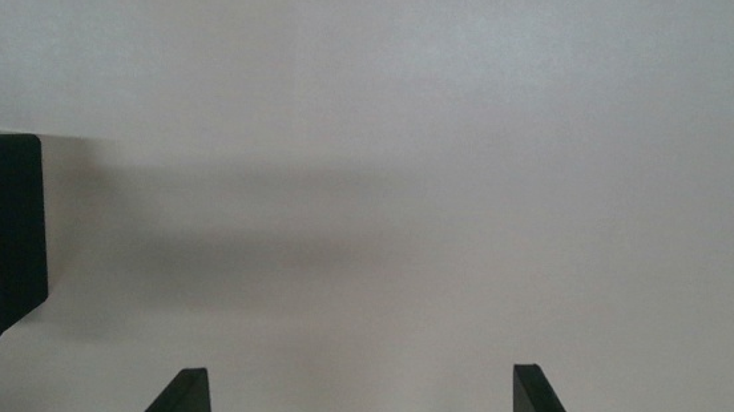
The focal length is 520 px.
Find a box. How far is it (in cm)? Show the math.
Pixel: (7, 233)
Endpoints: (7, 134), (7, 328)
Apparent size = 328 - 134 = 194 px
Real size ≈ 22.3 cm
Depth = focal length · real size / apparent size = 520 · 22.3 / 194 = 59.8 cm
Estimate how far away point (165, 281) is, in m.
0.671
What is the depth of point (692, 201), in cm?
63.4
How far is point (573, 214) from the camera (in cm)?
64.1
